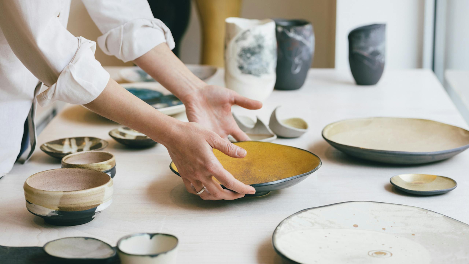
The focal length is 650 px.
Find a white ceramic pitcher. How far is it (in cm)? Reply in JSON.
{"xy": [251, 57], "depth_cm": 149.6}
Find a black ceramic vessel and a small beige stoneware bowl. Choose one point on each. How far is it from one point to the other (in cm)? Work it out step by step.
Black ceramic vessel: at (293, 52), depth ≈ 163.0 cm
Small beige stoneware bowl: at (68, 195), depth ≈ 87.5 cm
Gap in the image plane ≈ 47.0 cm
Depth gap = 163.0 - 87.5 = 75.5 cm
Distance = sqrt(gap in the image plane^2 + depth gap^2) = sqrt(47.0^2 + 75.5^2) = 88.9 cm
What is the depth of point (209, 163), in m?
0.940
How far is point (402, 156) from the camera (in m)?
1.066
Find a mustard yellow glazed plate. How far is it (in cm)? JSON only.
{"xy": [268, 166], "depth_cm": 108.9}
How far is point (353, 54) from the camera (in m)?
1.668
